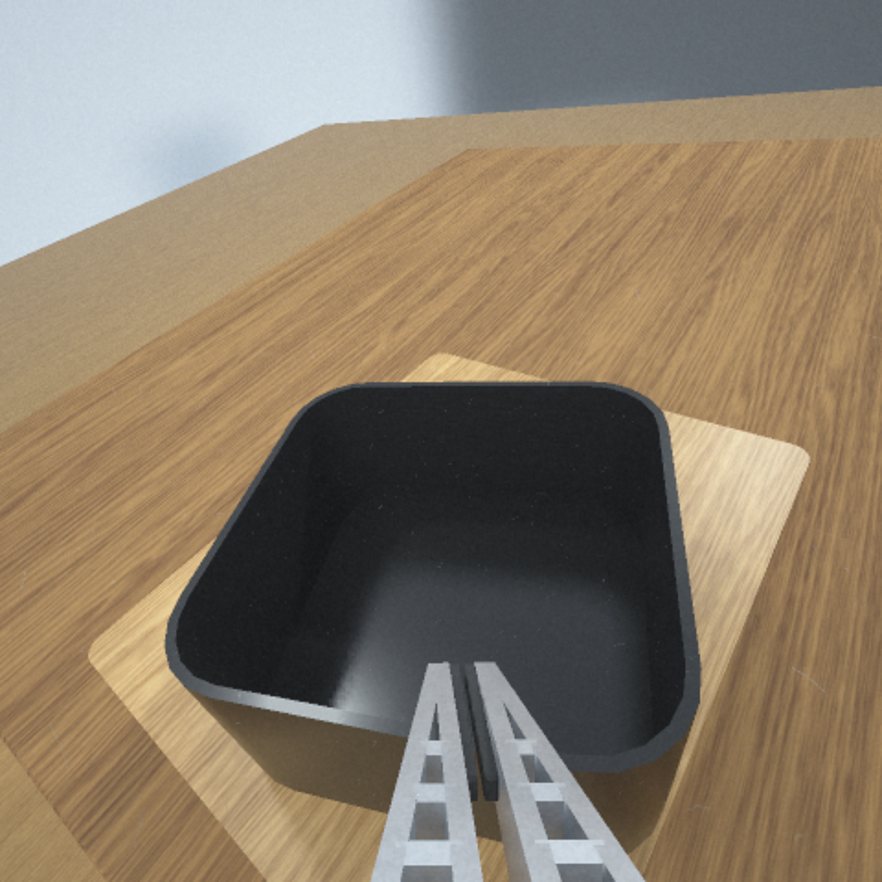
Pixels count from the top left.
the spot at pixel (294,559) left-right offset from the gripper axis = Left 7.3 cm
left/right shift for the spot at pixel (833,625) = Right 18.3 cm
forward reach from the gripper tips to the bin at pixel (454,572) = 19.0 cm
